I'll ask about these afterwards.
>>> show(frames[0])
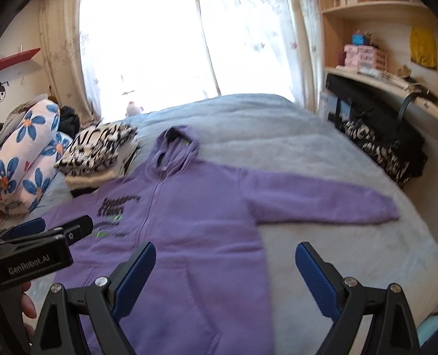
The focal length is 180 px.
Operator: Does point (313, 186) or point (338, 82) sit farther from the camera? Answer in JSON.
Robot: {"result": "point (338, 82)"}
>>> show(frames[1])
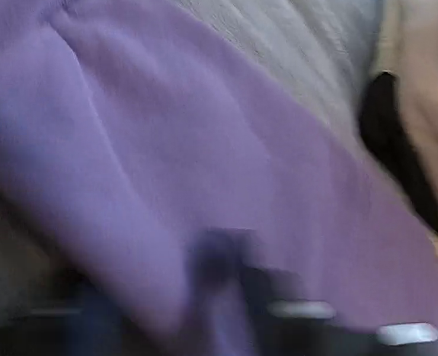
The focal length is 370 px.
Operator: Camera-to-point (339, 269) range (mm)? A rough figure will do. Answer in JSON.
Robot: {"result_mm": 202}
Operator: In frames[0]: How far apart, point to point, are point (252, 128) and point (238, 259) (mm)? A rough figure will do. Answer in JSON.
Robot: {"result_mm": 605}
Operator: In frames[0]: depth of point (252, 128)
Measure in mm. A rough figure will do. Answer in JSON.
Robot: {"result_mm": 772}
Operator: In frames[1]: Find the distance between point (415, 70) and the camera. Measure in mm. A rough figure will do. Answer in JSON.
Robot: {"result_mm": 253}
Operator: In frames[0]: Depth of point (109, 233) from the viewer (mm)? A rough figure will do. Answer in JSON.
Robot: {"result_mm": 394}
